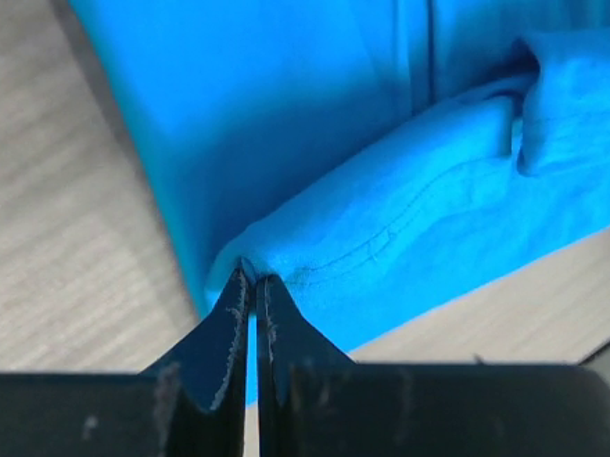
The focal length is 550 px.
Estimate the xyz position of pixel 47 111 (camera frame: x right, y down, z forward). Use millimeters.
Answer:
(-74, -34, 152)

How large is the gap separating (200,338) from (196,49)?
0.099 m

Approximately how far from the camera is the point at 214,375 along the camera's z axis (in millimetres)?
78

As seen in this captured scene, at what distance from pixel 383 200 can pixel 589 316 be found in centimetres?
32.6

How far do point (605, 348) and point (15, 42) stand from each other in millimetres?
498

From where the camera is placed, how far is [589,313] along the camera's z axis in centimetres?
42.3

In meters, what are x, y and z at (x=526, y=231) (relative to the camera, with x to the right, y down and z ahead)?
(0.102, 0.001, 0.259)

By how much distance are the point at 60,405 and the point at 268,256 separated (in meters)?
0.118

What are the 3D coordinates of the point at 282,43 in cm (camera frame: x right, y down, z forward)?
(-0.8, -6.0, 17.4)

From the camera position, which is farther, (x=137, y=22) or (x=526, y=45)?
(x=526, y=45)

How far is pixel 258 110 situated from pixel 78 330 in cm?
10.6

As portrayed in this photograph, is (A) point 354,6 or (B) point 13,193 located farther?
(A) point 354,6

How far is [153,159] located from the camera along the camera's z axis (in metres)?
0.173

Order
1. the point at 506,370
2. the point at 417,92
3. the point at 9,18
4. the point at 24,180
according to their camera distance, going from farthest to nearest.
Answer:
1. the point at 417,92
2. the point at 24,180
3. the point at 9,18
4. the point at 506,370

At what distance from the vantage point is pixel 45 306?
0.613 ft

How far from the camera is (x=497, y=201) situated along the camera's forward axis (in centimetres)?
22.4

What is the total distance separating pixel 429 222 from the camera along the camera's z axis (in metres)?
0.196

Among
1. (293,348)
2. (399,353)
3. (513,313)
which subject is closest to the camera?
(293,348)

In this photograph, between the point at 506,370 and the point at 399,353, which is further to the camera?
the point at 399,353

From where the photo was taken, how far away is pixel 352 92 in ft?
0.645

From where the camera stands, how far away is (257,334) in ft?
0.337

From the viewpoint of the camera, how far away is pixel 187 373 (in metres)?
0.080

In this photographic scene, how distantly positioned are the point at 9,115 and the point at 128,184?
0.140ft
